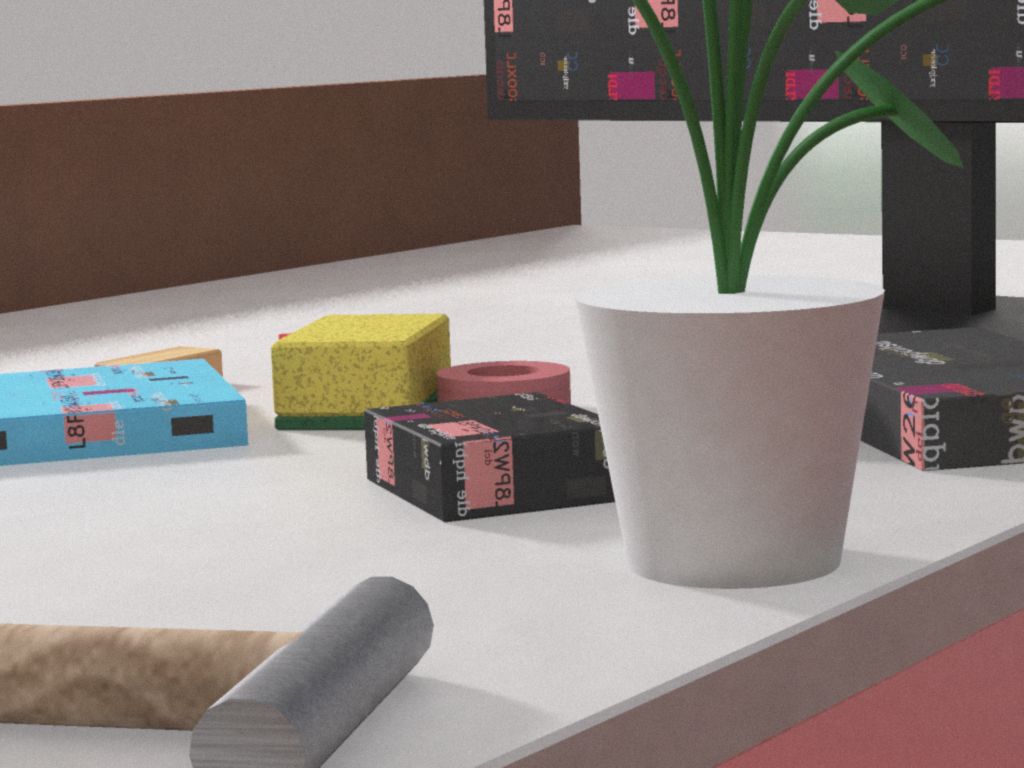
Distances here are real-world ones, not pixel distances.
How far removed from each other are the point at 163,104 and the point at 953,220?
1.898ft

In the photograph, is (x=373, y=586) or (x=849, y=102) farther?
(x=849, y=102)

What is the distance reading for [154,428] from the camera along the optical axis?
36.76 inches

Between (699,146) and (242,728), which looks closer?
(242,728)

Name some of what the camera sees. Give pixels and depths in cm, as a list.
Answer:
- box (488, 456): 78.9 cm

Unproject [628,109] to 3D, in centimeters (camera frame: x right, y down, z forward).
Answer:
(6.7, -15.9, 131.5)

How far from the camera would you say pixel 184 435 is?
937 millimetres

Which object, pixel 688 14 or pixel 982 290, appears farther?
pixel 688 14

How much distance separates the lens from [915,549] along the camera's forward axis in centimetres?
72.5

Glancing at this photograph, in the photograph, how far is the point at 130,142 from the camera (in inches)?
59.02

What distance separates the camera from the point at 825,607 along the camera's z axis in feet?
2.16

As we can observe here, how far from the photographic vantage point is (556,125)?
73.57 inches

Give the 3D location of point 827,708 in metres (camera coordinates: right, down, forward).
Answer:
(0.091, 0.094, 0.657)

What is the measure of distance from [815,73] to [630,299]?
1.845 feet

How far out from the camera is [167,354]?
109.8 centimetres

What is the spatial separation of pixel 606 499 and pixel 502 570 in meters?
0.10

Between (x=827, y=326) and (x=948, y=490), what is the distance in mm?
169

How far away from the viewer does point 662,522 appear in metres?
0.69
